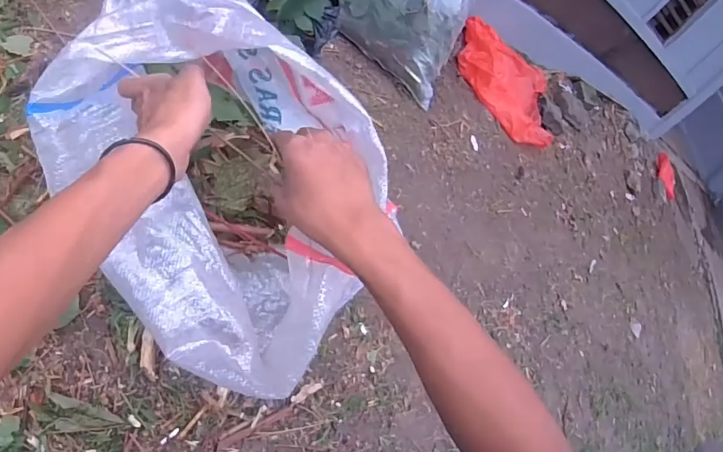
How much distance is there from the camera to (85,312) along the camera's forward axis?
614 millimetres

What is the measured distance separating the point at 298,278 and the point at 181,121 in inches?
6.84

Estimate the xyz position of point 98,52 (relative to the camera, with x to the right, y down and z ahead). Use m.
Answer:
(-0.235, -0.166, 0.387)

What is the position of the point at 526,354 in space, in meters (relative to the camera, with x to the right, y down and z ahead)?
(0.471, 0.336, 1.261)

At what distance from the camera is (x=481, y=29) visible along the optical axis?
1807mm

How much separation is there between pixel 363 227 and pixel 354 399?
1.880ft

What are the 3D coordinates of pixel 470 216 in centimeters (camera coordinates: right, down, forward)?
(30.6, -2.6, 133.9)

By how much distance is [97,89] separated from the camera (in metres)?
0.439

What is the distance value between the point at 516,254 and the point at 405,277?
115.8 centimetres

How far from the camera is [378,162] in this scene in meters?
0.426

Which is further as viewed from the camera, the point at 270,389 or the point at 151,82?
the point at 270,389

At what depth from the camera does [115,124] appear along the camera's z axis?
440 millimetres

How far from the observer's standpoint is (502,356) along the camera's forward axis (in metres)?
0.335

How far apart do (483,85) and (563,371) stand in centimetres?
101.4

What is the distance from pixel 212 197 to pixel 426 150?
901 millimetres

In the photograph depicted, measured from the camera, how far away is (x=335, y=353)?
2.829 feet

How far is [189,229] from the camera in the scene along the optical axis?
475 mm

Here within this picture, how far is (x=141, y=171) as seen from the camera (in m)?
0.302

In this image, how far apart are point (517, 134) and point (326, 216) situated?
1.635 meters
